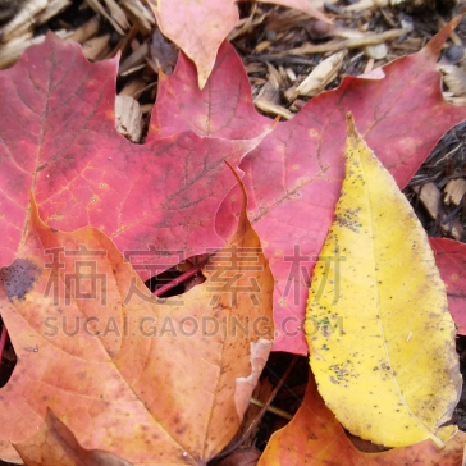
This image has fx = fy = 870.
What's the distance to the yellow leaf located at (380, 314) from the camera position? 19.5 centimetres
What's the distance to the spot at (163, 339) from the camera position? 18.5 centimetres
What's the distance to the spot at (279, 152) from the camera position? 22.3 centimetres
